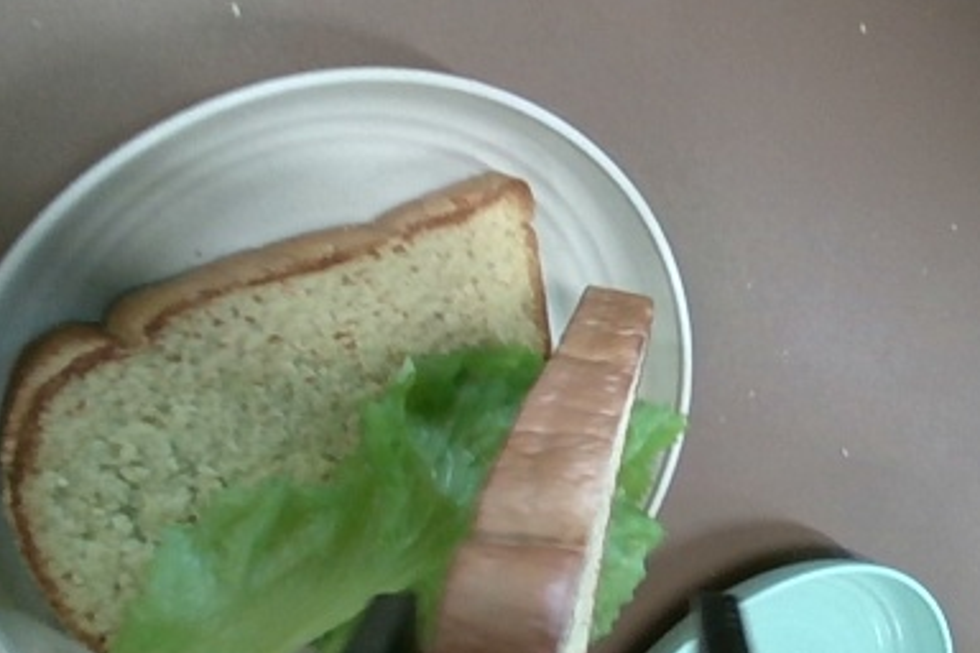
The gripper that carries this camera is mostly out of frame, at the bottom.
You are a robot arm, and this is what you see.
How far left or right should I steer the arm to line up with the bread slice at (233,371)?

Left by 8.4 centimetres

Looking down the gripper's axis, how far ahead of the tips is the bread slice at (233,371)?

8.0 centimetres

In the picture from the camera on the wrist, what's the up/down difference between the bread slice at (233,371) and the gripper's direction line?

Up by 3.1 centimetres

